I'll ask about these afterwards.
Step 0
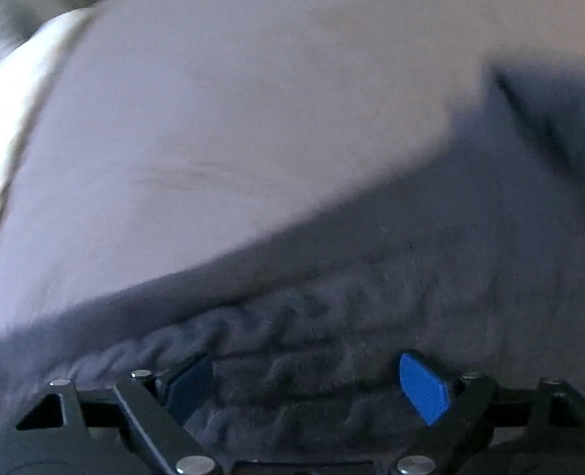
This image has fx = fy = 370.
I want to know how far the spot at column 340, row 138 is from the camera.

about 20.3 centimetres

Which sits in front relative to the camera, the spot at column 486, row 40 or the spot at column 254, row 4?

the spot at column 486, row 40

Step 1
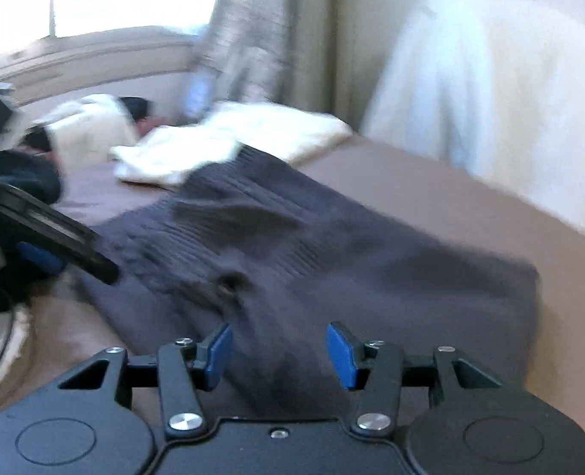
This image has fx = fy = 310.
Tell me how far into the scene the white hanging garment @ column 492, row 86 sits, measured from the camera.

about 65.4 centimetres

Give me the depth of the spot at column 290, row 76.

about 111.4 centimetres

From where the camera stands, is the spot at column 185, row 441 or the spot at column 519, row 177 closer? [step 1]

the spot at column 185, row 441

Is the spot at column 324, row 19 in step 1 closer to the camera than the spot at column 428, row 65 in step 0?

no

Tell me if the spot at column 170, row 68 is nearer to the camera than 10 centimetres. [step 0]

no

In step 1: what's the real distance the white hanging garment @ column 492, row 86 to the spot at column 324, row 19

about 70.5 centimetres

